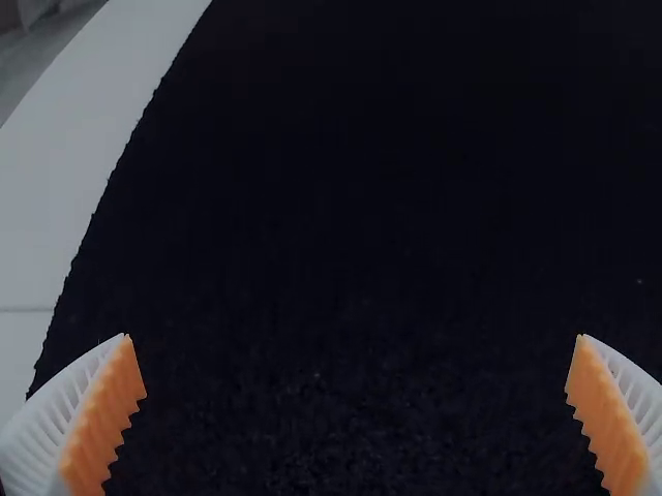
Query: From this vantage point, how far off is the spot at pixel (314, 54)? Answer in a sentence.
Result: The camera is 46 cm from the spot at pixel (314, 54).
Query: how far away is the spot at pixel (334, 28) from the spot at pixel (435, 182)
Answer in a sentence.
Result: I get 25 cm.
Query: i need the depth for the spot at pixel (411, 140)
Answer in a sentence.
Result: The depth is 36 cm.
